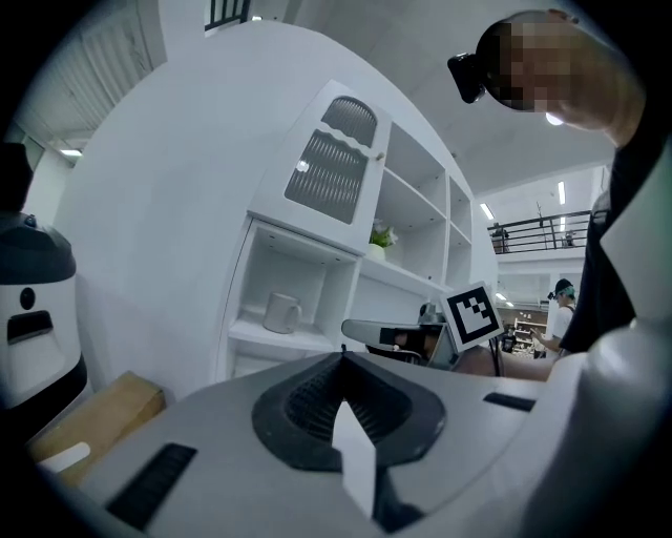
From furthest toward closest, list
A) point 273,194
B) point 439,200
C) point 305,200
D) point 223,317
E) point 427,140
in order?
1. point 427,140
2. point 439,200
3. point 305,200
4. point 273,194
5. point 223,317

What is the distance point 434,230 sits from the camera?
65.7cm

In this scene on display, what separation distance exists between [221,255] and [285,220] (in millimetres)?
313

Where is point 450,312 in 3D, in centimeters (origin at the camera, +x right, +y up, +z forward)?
(11.8, -4.4, 14.2)

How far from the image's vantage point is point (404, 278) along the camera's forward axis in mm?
556

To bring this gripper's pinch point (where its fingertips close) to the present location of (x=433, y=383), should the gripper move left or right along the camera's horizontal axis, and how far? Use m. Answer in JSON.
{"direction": "right", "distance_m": 0.037}

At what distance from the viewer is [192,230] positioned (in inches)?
16.72

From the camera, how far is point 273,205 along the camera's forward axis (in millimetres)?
314

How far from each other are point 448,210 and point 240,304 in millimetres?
901

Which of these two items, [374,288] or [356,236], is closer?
[356,236]

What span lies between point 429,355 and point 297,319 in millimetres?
317

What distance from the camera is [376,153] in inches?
17.25

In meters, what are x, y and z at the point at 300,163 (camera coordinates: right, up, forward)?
(-0.092, 0.267, 0.345)

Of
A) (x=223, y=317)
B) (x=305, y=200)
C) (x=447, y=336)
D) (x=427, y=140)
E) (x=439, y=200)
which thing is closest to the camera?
(x=447, y=336)

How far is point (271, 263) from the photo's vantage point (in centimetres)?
53.8

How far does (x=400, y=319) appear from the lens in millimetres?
799

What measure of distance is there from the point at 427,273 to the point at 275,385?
71.5cm

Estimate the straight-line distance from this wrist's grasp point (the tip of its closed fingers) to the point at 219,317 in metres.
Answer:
0.305

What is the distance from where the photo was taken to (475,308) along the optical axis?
13.5 cm

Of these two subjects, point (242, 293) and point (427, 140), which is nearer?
point (242, 293)

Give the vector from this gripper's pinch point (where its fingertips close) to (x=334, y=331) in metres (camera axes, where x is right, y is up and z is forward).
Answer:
(-0.017, -0.113, 0.302)

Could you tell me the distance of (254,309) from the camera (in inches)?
19.99

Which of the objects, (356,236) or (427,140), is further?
(427,140)

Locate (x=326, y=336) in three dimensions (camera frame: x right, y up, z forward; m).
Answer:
(-0.035, -0.198, 0.448)

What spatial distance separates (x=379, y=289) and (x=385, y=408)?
70.0cm

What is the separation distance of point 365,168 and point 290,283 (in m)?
0.457

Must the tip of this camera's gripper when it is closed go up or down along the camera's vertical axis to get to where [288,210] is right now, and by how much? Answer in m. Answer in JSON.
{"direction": "up", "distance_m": 0.184}
